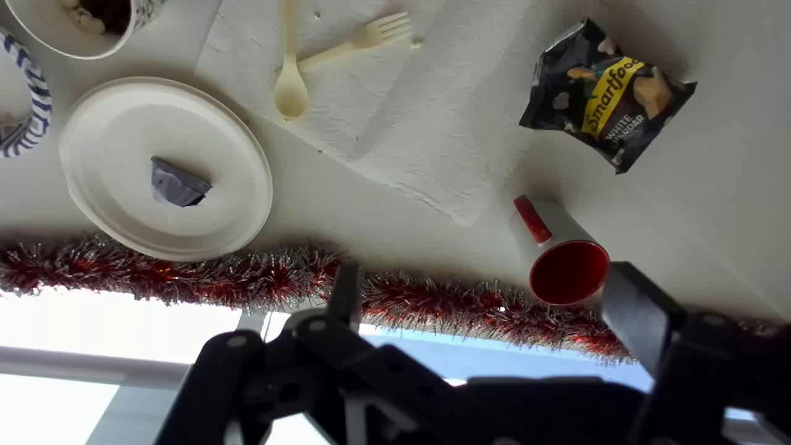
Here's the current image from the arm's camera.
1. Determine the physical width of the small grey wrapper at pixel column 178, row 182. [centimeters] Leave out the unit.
4.3
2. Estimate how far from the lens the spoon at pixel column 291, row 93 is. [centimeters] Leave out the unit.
48.3
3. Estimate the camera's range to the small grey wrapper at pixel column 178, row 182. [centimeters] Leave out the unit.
51.4
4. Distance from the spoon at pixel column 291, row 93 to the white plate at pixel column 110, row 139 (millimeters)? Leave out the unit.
209
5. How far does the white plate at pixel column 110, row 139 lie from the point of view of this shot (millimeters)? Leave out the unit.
501
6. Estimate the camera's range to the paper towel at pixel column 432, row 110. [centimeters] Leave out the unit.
50.0
